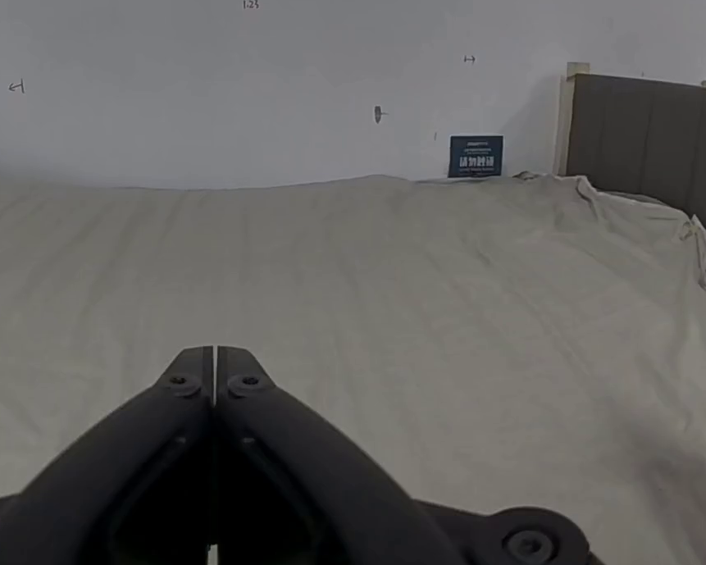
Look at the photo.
From where this photo was taken, how far away is pixel (430, 285)? Tell me briefly.
It's about 26.8 in away.
Tell me how far into the scene pixel (135, 284) sits, measured from the camera. Tell me briefly.
About 23.2 in.
What's the camera's distance to pixel (314, 22)? Tell me briefly.
I'd estimate 40.5 in.
Does pixel (317, 110) lie beyond 90 in of the camera? Write 1 for yes and 0 for no.
0
What depth would a depth sensor at the camera report for pixel (159, 418)? Tell me briefly.
About 3.3 in.
What distance is pixel (428, 129) from the camera at? Tell me briefly.
Its depth is about 48.4 in.
Guess how far pixel (501, 52) is from the lens. Tell me briefly.
I'd estimate 46.8 in.
